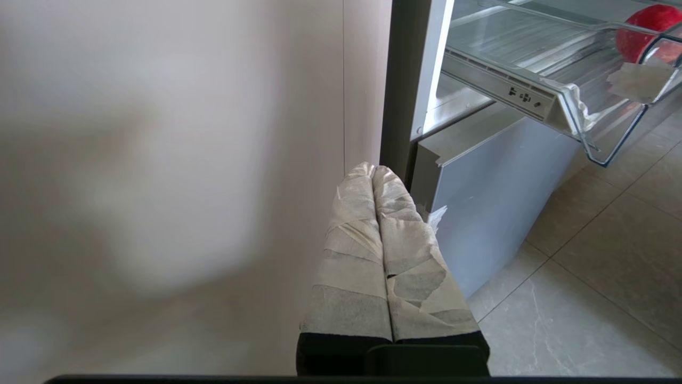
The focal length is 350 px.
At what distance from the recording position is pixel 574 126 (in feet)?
1.246

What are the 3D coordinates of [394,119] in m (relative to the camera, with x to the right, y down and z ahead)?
(0.072, -0.106, 0.486)

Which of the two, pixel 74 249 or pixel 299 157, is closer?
pixel 74 249

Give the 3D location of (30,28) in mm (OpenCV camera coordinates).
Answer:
(-186, -99, 206)

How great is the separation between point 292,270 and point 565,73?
0.584 m

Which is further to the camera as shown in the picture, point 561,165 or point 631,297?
point 631,297

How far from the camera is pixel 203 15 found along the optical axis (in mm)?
259

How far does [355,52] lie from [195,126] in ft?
0.591

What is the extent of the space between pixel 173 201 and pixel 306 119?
156 mm

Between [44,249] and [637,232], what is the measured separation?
170.2cm

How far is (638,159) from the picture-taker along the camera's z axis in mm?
1565

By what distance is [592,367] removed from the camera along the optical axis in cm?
99.2

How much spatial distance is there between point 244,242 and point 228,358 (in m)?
0.248

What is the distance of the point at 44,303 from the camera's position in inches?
11.95

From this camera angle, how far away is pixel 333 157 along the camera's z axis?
436 millimetres

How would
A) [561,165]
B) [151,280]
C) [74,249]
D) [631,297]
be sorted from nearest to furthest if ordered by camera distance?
[74,249]
[151,280]
[561,165]
[631,297]

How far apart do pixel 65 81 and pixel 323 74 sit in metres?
0.214

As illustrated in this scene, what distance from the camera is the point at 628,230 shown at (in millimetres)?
1309

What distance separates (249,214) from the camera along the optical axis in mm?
401

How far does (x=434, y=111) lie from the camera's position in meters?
0.489

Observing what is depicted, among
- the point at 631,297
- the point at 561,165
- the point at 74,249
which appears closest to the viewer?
the point at 74,249

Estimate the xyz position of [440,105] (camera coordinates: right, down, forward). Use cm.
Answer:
(13.9, -12.7, 49.3)

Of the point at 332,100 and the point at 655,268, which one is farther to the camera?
the point at 655,268
